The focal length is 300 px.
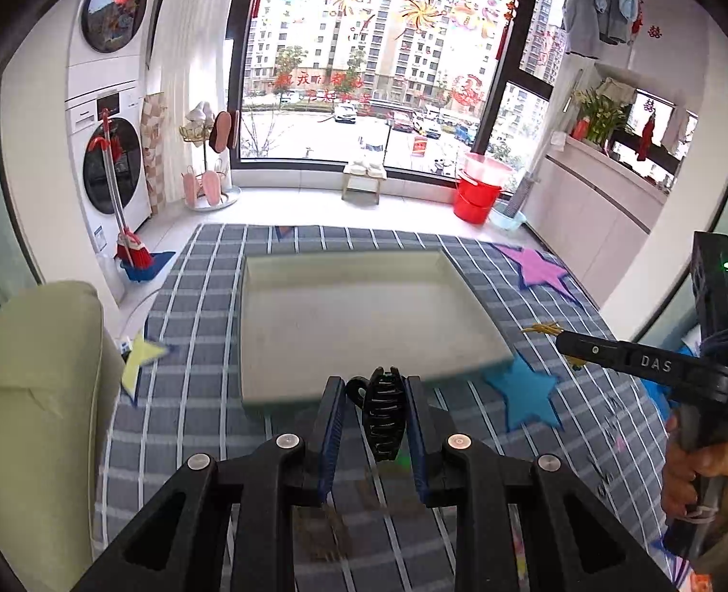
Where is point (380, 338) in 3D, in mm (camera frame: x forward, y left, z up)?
(331, -18, -48)

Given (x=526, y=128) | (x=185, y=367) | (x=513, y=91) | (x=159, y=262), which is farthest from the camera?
(x=526, y=128)

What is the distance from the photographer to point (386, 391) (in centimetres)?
11.0

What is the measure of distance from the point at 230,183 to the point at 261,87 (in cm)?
69.5

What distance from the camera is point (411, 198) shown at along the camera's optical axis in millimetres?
2085

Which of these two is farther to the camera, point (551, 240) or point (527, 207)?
point (527, 207)

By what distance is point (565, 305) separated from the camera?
1.487 ft

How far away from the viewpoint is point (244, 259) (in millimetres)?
354

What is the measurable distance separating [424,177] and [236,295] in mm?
1950

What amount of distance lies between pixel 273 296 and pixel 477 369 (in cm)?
25.4

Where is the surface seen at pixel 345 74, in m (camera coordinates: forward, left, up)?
(1.523, 0.131, 1.437)

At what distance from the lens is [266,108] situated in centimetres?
161.6

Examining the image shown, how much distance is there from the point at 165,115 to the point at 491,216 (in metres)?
2.30

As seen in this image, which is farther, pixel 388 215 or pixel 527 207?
pixel 527 207

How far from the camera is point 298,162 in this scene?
186.4 centimetres

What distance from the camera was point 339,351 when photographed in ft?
1.01

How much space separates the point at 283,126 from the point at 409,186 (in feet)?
3.26

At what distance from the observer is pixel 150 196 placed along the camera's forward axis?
4.611 ft

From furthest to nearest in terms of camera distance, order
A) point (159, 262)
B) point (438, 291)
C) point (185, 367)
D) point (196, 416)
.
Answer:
point (159, 262) > point (438, 291) > point (185, 367) > point (196, 416)

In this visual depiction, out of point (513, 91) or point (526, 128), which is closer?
point (513, 91)

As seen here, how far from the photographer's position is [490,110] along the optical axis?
167.0cm

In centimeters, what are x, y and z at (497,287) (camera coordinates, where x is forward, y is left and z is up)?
(45.1, -21.8, 1.6)

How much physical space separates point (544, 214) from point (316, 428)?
7.469ft
